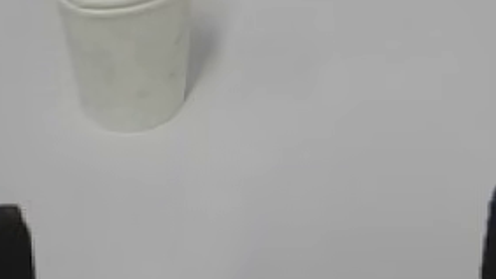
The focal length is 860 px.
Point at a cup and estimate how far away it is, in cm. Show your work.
Position in the image: (127, 23)
Edge pixels: (62, 21), (193, 21)
Apparent size = 193 - 62 = 131 px
True size ~ 6.0 cm
Depth = focal length * true size / apparent size = 860 * 6.0 / 131 = 39.4 cm
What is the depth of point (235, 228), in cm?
38.3
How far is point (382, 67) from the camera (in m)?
0.477
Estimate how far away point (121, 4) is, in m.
0.369
